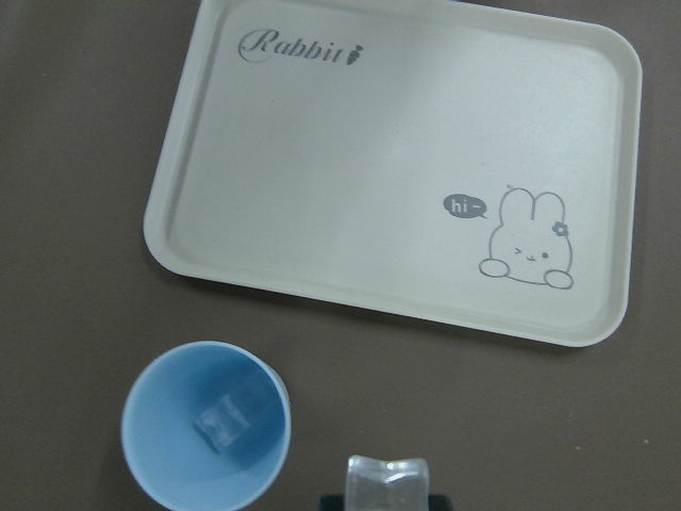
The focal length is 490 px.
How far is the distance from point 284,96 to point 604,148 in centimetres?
22.1

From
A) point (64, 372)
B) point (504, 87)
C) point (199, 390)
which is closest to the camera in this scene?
point (199, 390)

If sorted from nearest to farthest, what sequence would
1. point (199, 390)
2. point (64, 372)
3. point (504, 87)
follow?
point (199, 390) → point (64, 372) → point (504, 87)

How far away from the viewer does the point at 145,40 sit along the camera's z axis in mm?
354

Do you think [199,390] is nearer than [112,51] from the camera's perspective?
Yes

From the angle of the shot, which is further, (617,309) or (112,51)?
(112,51)

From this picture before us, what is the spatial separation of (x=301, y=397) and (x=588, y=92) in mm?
283

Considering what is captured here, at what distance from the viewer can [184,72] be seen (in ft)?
1.117

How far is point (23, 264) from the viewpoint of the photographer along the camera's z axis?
32.3 cm

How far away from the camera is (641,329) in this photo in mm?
310

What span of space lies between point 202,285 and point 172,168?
0.082m

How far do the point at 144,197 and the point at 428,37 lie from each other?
22.7 centimetres

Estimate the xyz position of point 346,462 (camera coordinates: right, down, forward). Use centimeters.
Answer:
(0.3, 12.6, 29.7)

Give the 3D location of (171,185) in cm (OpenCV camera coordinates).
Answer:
(-11.4, -4.6, 32.9)

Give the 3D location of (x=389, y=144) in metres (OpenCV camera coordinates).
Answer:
(0.033, -0.075, 0.335)

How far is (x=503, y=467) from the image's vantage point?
0.969ft

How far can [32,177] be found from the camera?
33.5cm

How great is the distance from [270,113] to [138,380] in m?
0.197

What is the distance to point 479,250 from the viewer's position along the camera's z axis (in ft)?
1.050

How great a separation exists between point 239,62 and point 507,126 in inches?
7.55

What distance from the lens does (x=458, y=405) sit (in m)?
0.303

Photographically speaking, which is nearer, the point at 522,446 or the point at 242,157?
the point at 522,446

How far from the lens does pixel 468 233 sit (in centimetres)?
32.3
